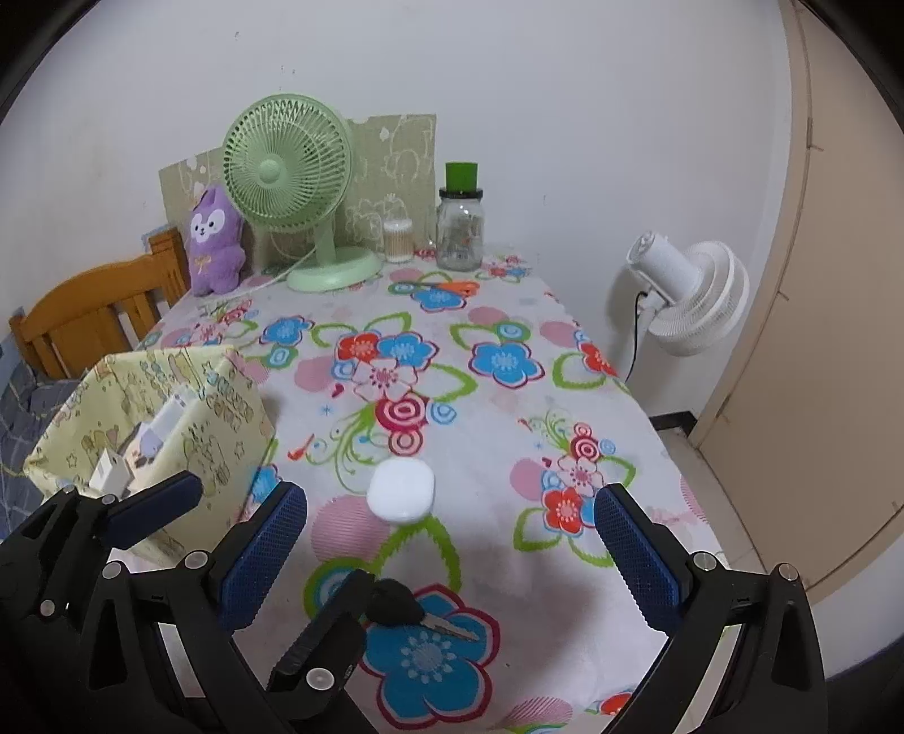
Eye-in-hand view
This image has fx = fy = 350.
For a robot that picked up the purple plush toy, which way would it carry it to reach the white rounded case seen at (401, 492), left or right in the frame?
right
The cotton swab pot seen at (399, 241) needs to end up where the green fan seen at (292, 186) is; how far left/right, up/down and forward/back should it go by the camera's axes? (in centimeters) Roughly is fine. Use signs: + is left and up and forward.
[12, 1, -21]
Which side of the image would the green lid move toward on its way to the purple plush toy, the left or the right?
left
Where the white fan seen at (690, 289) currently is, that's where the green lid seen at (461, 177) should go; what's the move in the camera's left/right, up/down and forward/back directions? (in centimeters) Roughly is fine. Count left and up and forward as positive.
[-48, -13, 10]
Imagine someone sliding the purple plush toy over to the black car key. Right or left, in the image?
right
